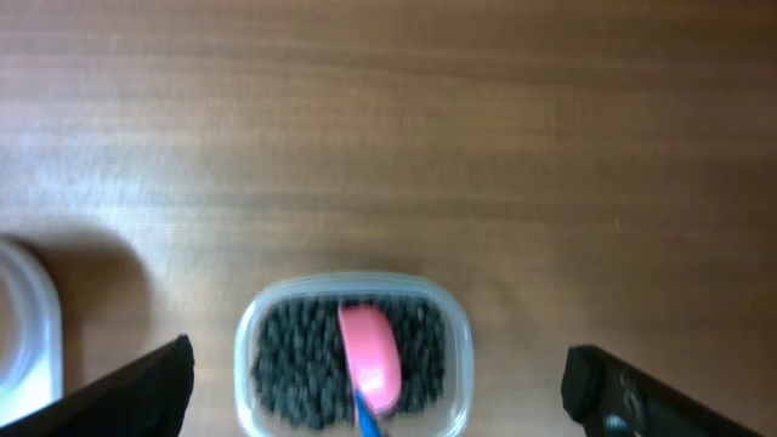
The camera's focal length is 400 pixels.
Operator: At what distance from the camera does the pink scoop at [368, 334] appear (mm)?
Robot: 265 millimetres
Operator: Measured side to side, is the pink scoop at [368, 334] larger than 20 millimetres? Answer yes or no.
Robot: yes
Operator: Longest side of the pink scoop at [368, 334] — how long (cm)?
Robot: 7.0 centimetres
